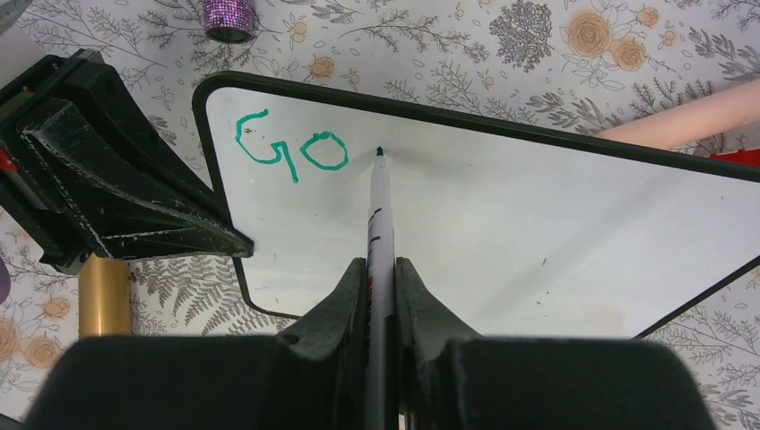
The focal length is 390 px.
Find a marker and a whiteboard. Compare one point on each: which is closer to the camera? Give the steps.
Marker: at (381, 411), depth ≈ 8.6 cm
Whiteboard: at (563, 241), depth ≈ 21.1 cm
Compare the depths: 8.6 < 21.1
Closer: marker
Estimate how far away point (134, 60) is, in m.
0.325
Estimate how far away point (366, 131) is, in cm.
17.0
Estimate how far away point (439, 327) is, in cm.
8.2
